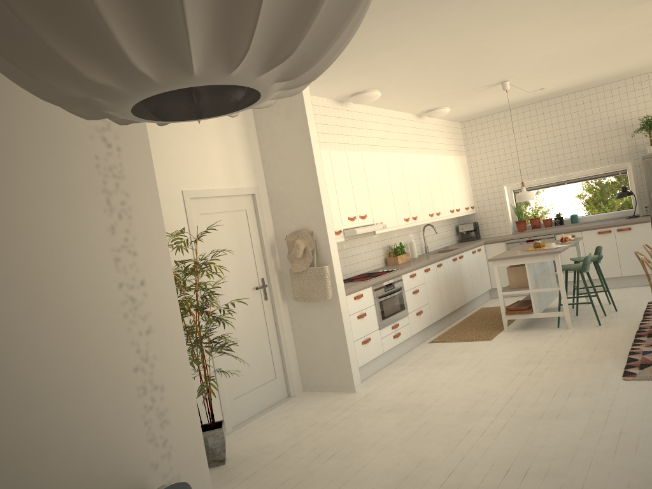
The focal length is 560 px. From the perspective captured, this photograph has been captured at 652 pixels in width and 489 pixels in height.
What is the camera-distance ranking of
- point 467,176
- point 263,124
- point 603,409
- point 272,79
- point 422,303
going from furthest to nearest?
point 467,176 > point 422,303 > point 263,124 > point 603,409 > point 272,79

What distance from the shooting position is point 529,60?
233 inches

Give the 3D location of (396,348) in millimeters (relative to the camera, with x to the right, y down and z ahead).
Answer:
(767, 1180, 6153)

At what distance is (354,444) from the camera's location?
3944mm

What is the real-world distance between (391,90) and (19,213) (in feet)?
16.5

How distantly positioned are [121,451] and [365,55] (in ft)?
12.4

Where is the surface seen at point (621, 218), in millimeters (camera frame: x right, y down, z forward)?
(4322, -317, 8269)

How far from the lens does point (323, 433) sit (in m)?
4.26

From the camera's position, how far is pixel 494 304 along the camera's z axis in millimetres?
8418

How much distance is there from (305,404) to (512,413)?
1.87 m

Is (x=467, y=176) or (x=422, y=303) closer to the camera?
(x=422, y=303)

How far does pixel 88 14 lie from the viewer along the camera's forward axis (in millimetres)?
504

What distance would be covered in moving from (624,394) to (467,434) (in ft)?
3.94

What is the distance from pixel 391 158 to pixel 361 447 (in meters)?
4.08

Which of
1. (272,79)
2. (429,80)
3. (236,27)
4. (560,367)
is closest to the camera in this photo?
(236,27)

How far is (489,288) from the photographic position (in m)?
8.80

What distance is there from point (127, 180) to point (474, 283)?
6.89 metres

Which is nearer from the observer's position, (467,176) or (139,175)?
(139,175)

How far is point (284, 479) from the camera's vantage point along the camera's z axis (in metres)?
3.57

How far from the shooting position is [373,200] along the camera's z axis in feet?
21.5

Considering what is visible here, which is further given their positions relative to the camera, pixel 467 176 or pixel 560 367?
pixel 467 176

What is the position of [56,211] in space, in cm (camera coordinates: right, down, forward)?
(-87, -9, 182)

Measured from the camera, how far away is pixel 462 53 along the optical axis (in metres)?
5.22
